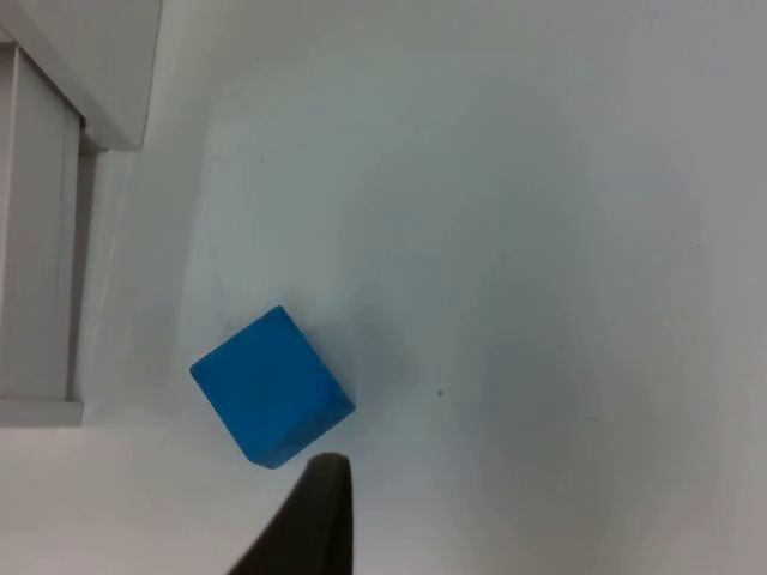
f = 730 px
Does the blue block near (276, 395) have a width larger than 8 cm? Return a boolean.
False

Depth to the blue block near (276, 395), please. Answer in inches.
12

